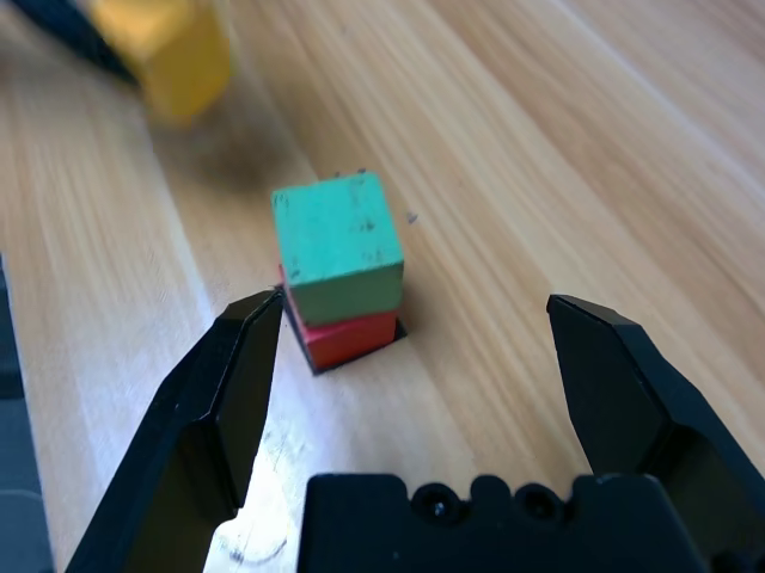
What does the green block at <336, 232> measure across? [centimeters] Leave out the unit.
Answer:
4.2
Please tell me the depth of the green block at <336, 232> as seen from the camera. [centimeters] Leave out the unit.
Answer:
17.3
